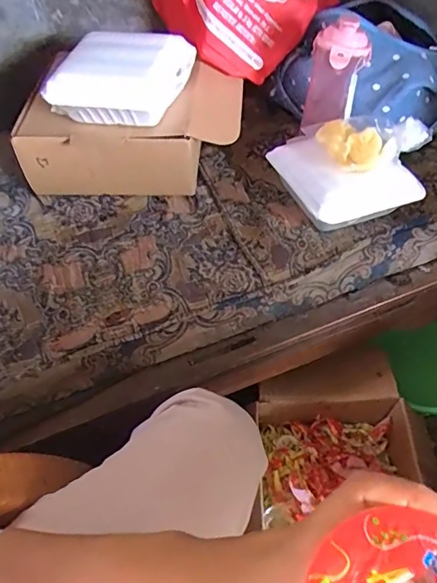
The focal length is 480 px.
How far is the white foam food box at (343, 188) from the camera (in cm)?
71.2
